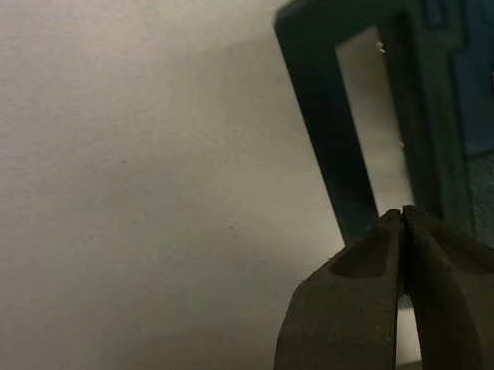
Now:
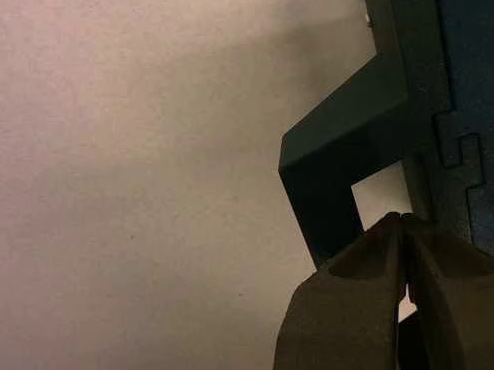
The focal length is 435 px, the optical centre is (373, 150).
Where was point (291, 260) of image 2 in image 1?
[282, 195]
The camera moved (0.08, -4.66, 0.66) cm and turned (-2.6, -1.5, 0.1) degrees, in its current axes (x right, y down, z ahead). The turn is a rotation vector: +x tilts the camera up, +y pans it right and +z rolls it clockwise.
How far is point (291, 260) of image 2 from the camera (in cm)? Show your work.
Same point in image 1: (282, 195)
Lens distortion: small
Without the rotation = (282, 195) rotated by (2.6, 1.5, -0.1) degrees = (294, 175)
Shift in y = 175 - 260 = -85 px
Pixels from centre = 175 - 150 = 25 px
Depth = (focal length · move down - pixels from centre · move ahead) / shift = (435 · (-4.66) - 25 · 0.66) / (-85) = (-2027.1 - 16.5) / (-85) = -2043.6 / (-85) = 24.0 cm
